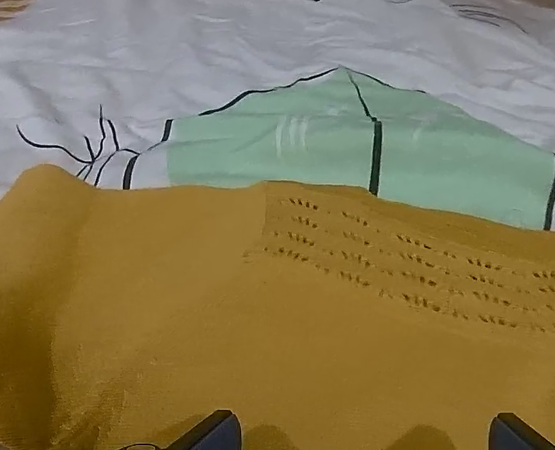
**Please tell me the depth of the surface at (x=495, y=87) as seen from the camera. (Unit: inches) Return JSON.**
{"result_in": 15.0}

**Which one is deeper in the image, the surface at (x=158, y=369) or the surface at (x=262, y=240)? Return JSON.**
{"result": "surface at (x=262, y=240)"}

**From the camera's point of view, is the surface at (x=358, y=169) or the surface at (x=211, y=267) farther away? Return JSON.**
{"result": "surface at (x=358, y=169)"}

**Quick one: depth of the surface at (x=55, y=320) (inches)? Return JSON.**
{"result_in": 7.2}

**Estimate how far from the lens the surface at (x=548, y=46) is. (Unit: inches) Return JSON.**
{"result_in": 19.7}

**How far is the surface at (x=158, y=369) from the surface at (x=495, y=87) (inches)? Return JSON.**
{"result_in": 13.3}

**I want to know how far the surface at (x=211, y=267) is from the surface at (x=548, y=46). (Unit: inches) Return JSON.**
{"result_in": 18.9}

